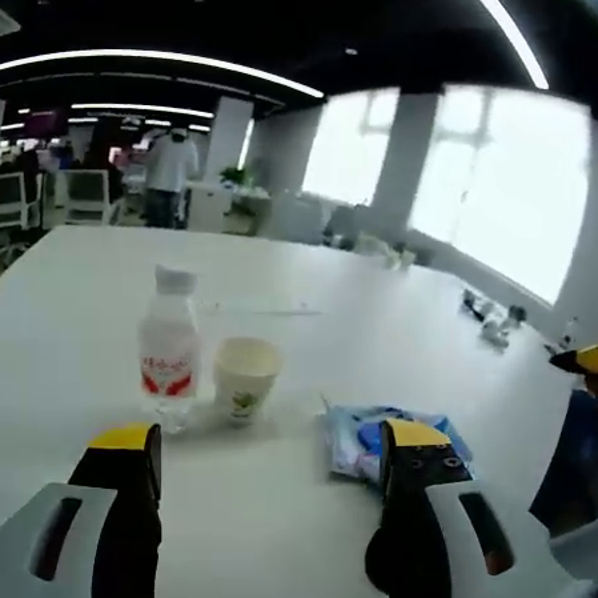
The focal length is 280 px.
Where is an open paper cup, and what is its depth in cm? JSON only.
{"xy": [245, 377], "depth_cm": 25.9}
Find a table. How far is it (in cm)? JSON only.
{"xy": [33, 365], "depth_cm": 28.0}
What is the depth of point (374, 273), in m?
1.064
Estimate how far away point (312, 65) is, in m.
2.899
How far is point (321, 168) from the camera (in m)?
4.129
